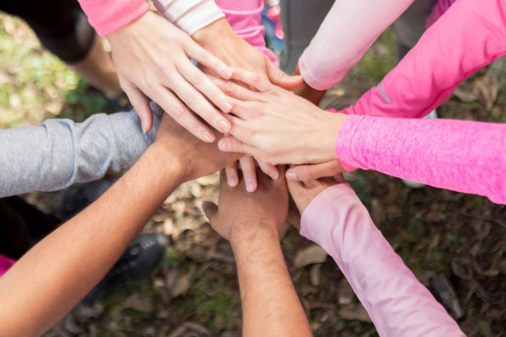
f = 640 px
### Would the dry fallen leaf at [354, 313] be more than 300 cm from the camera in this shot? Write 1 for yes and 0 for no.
0

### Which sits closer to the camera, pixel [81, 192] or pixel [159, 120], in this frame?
Pixel [159, 120] is closer to the camera.

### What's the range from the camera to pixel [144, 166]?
100.8 cm.

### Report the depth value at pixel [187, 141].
It's roughly 103.1 cm from the lens.

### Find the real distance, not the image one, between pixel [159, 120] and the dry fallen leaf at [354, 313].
Roughly 56.0 cm.

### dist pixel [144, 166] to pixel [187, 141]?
The distance is about 8.1 cm.

